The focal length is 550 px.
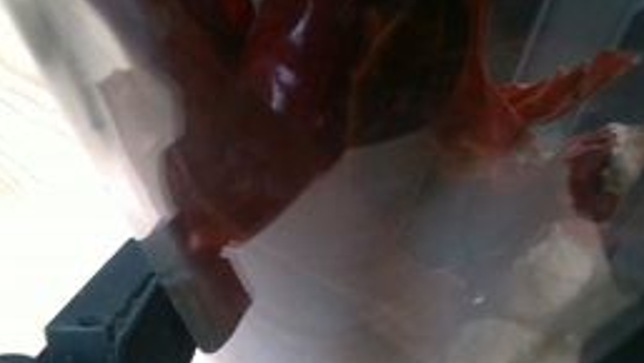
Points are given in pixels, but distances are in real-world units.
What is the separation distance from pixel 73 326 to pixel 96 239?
19.2 cm

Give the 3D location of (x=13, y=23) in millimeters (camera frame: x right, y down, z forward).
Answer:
(-192, -98, 346)

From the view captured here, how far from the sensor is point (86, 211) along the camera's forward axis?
0.26 metres

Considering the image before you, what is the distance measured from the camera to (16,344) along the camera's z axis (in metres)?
0.21

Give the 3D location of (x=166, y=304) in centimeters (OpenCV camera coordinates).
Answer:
(-2.4, 1.9, 8.4)

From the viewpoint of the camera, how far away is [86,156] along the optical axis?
10.98 inches

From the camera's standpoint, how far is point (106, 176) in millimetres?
264

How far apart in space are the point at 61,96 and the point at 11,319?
134 millimetres

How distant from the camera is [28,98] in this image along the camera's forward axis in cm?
30.7

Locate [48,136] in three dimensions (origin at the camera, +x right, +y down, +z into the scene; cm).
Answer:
(-14.4, -2.3, 28.8)

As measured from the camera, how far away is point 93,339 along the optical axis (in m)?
0.07

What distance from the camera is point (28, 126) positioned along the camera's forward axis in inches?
11.53

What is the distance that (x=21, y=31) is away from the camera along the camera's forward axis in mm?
338

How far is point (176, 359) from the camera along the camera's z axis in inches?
3.40
